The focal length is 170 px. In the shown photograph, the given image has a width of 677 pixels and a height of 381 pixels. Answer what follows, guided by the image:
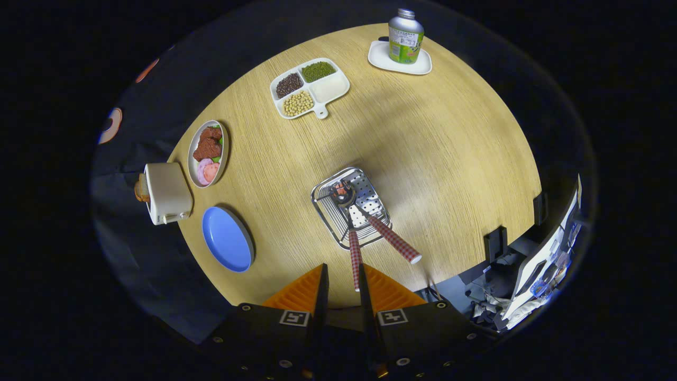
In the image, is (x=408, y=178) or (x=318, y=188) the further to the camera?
(x=318, y=188)

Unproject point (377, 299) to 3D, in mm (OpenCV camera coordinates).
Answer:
(20, 68, 83)

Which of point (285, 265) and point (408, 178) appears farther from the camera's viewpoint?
point (285, 265)

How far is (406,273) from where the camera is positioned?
0.980 feet

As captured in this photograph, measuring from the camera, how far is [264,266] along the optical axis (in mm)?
373

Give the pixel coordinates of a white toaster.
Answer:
(165, 192)

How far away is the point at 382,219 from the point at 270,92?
40.1cm

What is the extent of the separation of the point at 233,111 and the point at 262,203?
0.300 m

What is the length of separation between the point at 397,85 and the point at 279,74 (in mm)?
276

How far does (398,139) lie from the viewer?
26.5 cm

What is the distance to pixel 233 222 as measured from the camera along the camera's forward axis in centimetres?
35.9

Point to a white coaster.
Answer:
[381, 56]

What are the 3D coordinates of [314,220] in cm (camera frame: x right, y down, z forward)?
(-5.2, 4.9, 31.9)

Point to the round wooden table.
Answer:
(423,148)

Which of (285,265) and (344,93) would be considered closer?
(344,93)

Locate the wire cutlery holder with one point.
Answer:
(354, 214)

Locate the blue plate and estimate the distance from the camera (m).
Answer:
(229,238), 0.376 m

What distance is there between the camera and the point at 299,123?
0.299 meters

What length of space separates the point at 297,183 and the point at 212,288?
2.702ft

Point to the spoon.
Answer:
[391,236]

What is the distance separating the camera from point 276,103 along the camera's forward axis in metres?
0.292

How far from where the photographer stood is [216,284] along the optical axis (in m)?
0.478

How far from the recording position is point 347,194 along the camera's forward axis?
27.6cm
